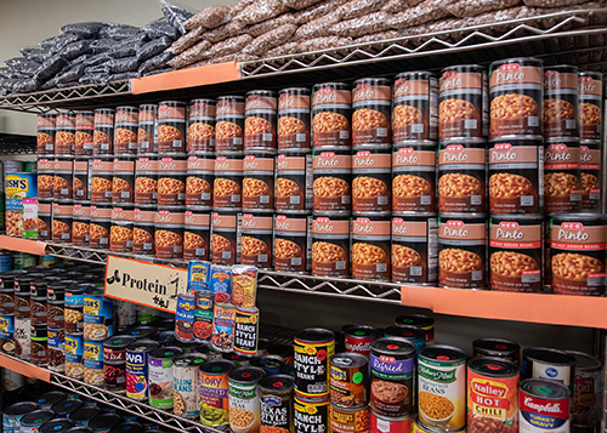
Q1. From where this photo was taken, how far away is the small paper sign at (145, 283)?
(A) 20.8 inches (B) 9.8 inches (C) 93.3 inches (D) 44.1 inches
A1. (D) 44.1 inches

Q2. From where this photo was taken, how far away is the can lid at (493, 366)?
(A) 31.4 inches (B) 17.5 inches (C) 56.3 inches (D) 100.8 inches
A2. (A) 31.4 inches

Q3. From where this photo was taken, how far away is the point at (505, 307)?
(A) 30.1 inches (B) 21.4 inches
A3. (A) 30.1 inches

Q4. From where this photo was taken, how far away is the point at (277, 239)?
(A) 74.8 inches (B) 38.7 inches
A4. (B) 38.7 inches

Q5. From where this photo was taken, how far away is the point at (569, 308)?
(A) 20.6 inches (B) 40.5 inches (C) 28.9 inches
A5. (C) 28.9 inches

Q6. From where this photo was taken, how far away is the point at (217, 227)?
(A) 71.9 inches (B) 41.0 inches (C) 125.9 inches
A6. (B) 41.0 inches

